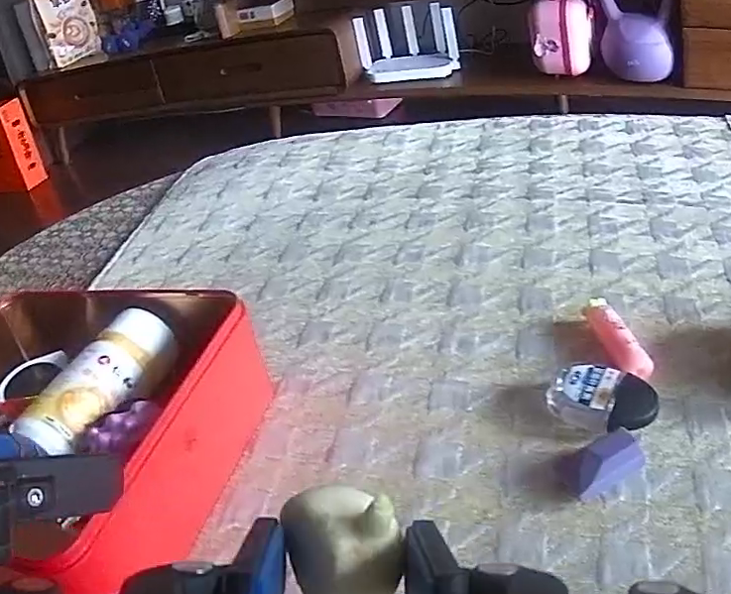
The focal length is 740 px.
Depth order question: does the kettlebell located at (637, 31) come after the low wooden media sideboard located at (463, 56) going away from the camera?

No

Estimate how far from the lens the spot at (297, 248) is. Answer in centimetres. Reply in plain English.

From where the picture was taken, the spot at (297, 248) is about 53.4 cm away.

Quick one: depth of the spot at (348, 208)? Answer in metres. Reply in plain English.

Looking through the camera, the spot at (348, 208) is about 0.571 m away.

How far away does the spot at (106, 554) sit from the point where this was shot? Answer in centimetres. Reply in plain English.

The spot at (106, 554) has a depth from the camera of 26.1 cm.

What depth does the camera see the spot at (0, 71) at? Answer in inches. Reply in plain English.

The spot at (0, 71) sits 85.4 in from the camera.

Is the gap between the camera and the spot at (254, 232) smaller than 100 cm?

Yes

